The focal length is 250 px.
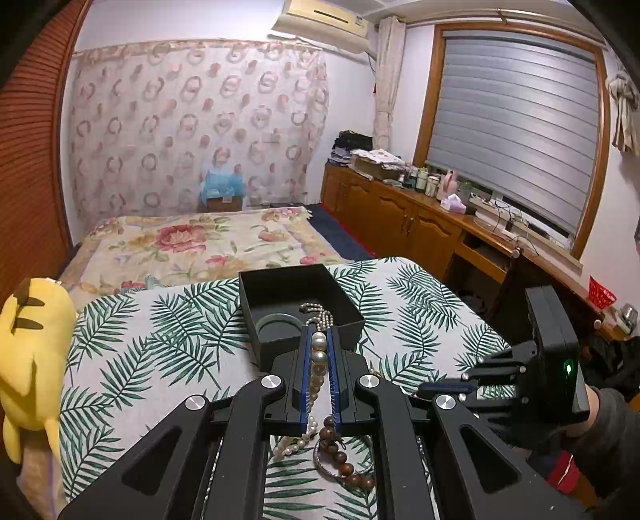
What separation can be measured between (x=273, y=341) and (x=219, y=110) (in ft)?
6.689

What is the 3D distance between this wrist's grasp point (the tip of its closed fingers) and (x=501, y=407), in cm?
17.0

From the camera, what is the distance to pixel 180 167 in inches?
64.40

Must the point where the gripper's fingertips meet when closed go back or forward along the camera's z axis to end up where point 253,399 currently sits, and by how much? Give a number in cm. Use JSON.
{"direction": "back", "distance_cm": 6.2}

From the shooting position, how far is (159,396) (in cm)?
20.0

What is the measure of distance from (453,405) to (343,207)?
7.096 ft

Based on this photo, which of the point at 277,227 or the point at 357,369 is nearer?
the point at 357,369

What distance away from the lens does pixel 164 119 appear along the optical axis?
4.422 ft

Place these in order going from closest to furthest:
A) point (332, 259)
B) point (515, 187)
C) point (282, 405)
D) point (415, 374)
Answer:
point (282, 405), point (415, 374), point (332, 259), point (515, 187)

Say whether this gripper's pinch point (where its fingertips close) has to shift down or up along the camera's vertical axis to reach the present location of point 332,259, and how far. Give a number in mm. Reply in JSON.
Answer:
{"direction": "up", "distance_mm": 91}

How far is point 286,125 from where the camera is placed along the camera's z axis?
1.852 m

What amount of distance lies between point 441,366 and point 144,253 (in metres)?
1.121

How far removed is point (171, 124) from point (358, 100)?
173.1cm

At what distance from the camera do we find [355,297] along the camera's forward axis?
0.411 meters

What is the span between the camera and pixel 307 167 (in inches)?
86.55

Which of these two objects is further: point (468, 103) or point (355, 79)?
point (355, 79)

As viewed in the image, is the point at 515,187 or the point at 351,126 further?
the point at 351,126

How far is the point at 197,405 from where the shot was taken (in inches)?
2.46

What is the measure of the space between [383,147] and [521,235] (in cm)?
141.6

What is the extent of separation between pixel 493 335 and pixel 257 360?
41.7 cm

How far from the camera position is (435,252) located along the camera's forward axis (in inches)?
54.60

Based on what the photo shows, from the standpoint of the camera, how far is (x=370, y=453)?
7.67 inches

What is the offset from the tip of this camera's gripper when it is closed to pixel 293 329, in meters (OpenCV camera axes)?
(-0.035, 0.042, 0.196)

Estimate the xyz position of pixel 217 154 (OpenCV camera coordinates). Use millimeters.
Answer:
(-850, -984, 1754)

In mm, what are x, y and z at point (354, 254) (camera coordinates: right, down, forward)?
(165, -85, 1167)

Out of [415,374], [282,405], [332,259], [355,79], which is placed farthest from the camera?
[355,79]

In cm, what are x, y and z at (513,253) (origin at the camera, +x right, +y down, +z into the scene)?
(67.1, -6.8, 66.0)
